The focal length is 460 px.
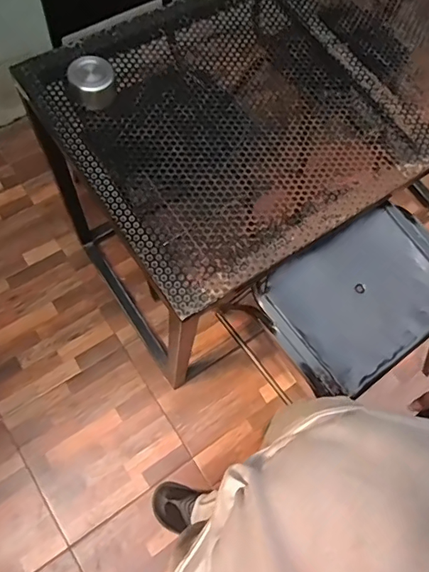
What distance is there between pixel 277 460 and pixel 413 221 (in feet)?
2.246

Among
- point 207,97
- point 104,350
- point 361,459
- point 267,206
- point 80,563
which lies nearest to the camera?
point 361,459

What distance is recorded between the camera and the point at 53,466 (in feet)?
4.116

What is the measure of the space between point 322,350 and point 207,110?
19.92 inches

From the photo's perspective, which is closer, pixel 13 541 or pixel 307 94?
pixel 307 94

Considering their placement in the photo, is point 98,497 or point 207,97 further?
point 98,497

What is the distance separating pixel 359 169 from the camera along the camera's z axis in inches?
33.04

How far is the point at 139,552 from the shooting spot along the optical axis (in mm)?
1207

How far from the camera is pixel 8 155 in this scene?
160.6cm

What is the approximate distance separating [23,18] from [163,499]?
5.651 ft

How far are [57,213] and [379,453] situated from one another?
1.424 meters

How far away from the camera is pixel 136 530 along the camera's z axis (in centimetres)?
122.7

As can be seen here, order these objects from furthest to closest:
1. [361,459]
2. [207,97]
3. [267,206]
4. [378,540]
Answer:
[207,97]
[267,206]
[361,459]
[378,540]

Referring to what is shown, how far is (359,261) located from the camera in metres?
0.915

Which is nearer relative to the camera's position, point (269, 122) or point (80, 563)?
point (269, 122)

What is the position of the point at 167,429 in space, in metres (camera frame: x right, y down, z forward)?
(-0.135, 0.416, 1.322)

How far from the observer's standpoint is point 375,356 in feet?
2.823

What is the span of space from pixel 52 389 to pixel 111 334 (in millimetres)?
228

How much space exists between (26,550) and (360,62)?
1.416 metres

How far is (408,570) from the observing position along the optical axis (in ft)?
0.753

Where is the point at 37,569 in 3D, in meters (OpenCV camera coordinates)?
(-0.457, 0.731, 1.177)

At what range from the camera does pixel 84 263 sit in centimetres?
149.2

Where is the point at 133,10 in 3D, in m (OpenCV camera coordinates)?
(-0.194, -0.657, 1.088)
